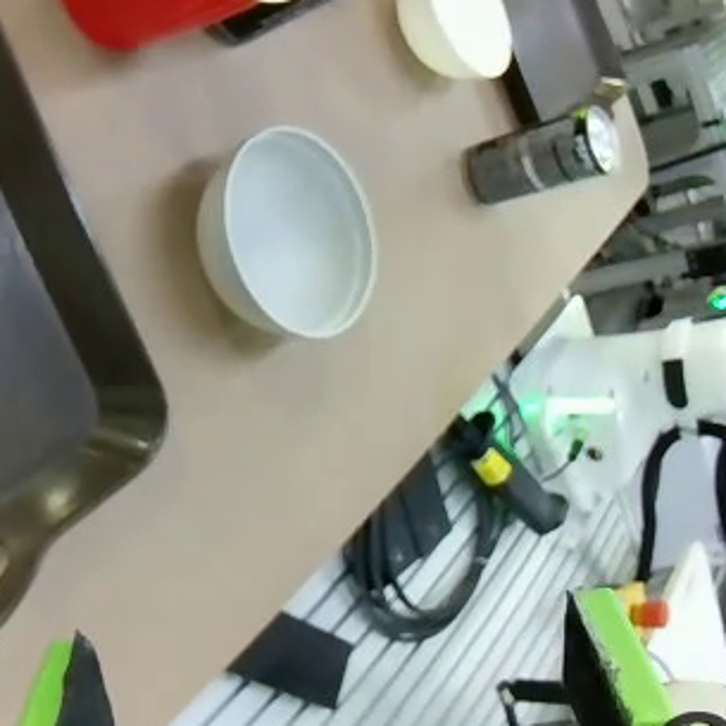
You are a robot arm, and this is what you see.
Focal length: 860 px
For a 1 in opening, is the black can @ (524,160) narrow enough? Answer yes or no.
No
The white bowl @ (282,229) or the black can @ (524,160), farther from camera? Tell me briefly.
The black can, by depth.
